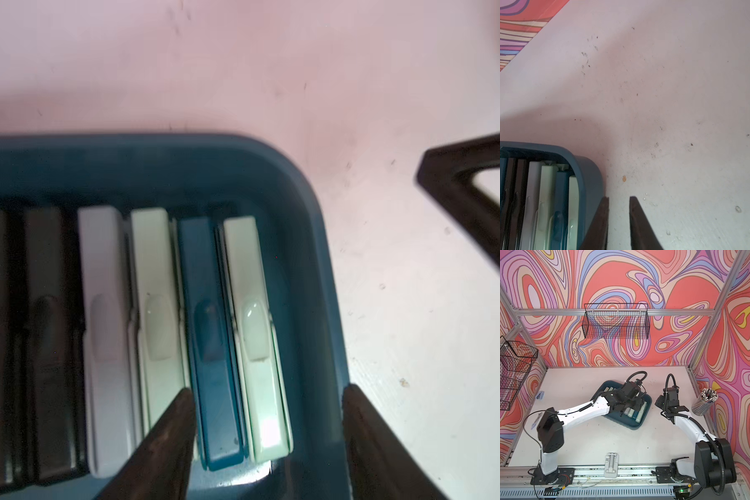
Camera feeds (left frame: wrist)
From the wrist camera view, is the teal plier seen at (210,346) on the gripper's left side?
Yep

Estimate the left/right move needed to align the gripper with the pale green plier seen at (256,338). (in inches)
0.2 left

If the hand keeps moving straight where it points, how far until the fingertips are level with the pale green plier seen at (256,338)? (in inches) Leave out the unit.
2.7

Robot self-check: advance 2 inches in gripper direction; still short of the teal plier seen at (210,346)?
Yep

